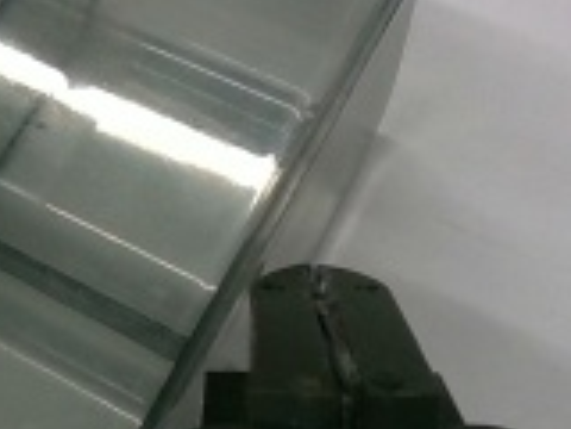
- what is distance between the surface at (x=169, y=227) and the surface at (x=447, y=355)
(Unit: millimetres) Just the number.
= 56
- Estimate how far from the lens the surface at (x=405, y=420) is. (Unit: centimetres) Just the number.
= 7.5
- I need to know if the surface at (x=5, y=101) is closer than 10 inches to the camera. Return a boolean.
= true
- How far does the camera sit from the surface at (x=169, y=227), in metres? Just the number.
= 0.145
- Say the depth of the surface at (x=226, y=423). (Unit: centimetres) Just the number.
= 7.4
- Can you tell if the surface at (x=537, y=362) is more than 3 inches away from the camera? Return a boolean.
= true
